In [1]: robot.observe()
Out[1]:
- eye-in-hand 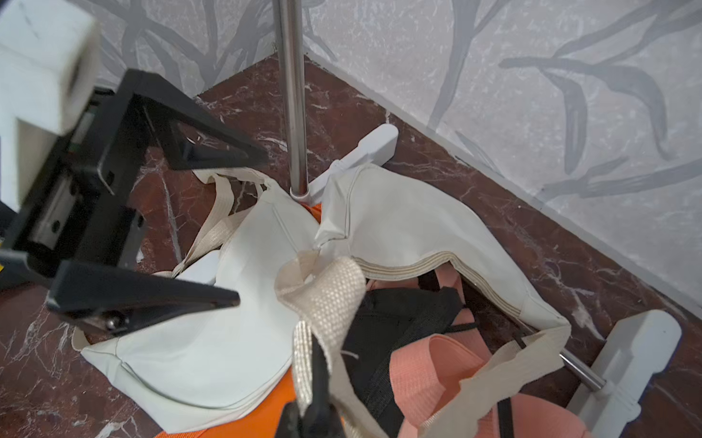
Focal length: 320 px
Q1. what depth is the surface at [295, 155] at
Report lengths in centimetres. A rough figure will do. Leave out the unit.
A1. 36

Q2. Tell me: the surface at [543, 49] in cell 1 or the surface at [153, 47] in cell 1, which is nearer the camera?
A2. surface at [543, 49] in cell 1

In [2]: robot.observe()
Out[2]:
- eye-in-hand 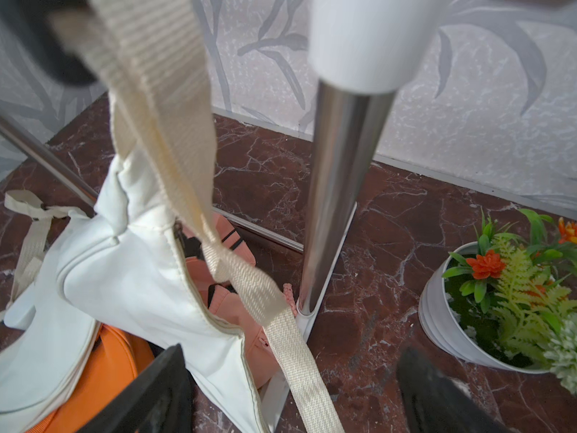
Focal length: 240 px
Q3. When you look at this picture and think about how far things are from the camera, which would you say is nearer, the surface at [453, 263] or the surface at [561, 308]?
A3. surface at [561, 308]

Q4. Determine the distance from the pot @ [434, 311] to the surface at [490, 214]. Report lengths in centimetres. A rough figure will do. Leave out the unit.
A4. 27

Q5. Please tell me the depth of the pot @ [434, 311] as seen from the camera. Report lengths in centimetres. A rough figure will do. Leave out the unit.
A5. 29

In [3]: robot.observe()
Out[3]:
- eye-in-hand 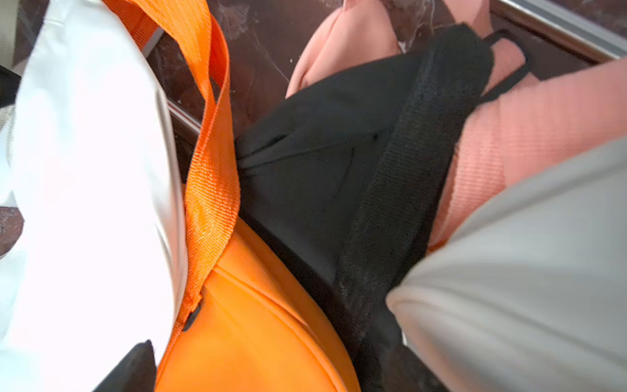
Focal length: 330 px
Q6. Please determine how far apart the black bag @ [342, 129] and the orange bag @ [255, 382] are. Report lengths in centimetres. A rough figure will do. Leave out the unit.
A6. 13

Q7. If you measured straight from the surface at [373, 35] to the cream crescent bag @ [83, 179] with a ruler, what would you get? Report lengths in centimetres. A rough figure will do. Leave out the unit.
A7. 17

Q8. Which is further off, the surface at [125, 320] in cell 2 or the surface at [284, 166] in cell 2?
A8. surface at [284, 166] in cell 2

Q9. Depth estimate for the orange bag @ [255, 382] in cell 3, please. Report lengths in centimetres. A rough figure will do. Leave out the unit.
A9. 18

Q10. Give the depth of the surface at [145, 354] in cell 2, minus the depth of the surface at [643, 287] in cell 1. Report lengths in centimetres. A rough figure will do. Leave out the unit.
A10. -15

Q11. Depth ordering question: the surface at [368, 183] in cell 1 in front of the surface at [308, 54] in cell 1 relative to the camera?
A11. Yes

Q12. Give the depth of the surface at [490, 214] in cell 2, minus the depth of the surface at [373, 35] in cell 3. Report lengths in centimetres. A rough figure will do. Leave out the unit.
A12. 27

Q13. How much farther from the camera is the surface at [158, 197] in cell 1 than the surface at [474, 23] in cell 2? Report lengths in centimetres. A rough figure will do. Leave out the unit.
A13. 13

